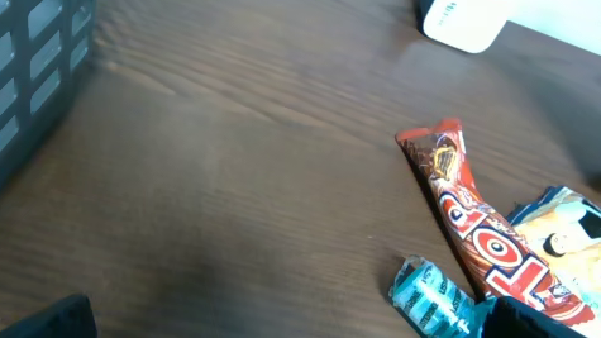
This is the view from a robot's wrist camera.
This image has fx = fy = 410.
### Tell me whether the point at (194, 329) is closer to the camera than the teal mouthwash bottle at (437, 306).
Yes.

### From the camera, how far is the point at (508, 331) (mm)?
88

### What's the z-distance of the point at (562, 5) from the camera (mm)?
595

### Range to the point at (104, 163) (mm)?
232

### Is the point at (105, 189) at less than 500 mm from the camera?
Yes.

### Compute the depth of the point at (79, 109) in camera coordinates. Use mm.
249

